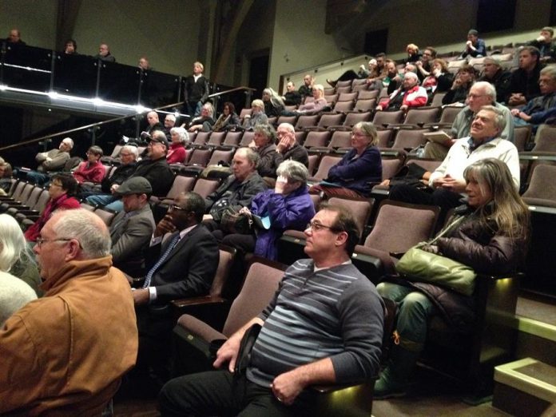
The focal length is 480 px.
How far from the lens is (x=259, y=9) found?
11609mm

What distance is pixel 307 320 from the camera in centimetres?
142

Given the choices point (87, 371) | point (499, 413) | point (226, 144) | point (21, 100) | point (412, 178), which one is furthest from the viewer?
point (21, 100)

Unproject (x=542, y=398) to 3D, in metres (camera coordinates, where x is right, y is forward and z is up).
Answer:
(0.82, 1.51, -0.59)

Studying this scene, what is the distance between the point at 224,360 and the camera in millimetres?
1490

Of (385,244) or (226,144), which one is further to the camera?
(226,144)

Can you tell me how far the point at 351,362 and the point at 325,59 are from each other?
1135 cm

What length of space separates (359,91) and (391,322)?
252 inches

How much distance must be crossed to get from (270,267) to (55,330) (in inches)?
33.4

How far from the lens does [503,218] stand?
1.75 m

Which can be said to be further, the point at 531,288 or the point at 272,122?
the point at 272,122

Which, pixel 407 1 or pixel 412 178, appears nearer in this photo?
pixel 412 178

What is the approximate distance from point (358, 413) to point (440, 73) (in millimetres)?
5011

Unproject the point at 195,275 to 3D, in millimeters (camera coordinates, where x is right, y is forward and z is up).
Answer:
(-351, 2057, -283)

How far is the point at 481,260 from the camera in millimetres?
1691

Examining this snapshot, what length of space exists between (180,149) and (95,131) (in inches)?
107

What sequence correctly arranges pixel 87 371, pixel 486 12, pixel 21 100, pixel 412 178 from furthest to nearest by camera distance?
pixel 486 12, pixel 21 100, pixel 412 178, pixel 87 371

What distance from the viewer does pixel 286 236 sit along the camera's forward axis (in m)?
2.39

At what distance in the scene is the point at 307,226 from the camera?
2512 mm

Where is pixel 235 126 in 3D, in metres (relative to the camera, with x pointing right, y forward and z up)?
(-0.59, 6.65, 1.12)

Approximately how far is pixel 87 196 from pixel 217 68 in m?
7.80

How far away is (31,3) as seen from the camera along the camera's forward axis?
9758mm

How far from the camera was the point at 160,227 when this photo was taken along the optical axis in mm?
2396
